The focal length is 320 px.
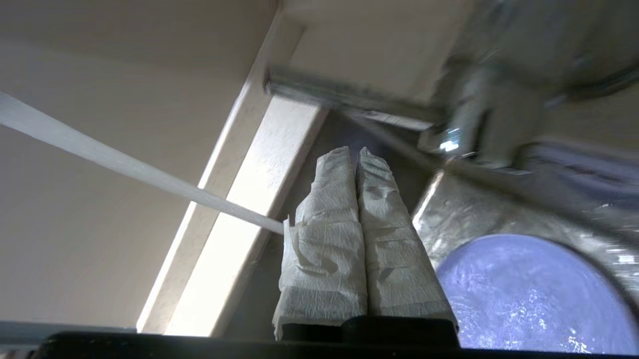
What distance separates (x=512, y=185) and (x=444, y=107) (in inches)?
11.63

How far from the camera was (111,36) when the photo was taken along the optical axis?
405mm

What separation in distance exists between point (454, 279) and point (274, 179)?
0.250m

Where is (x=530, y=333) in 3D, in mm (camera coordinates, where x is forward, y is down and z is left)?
(305, 148, -202)

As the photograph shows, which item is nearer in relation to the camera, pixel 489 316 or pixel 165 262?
pixel 489 316

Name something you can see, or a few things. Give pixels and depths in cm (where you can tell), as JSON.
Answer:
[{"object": "lilac plate", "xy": [529, 294], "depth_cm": 31.4}, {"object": "water stream", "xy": [125, 164]}]

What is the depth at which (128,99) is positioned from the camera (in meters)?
0.437

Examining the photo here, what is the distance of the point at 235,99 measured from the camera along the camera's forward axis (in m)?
0.502

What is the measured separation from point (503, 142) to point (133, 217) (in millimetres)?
518

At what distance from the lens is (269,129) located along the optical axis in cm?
48.2

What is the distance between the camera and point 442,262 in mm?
393

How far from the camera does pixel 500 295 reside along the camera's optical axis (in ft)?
1.097

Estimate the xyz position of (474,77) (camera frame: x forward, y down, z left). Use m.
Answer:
(0.132, -0.043, -0.063)

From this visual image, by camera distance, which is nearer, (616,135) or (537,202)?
(616,135)

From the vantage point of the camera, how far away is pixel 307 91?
4.64 inches

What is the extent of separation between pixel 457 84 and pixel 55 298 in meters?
0.618

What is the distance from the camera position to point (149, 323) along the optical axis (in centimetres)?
54.1

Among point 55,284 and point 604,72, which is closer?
point 604,72
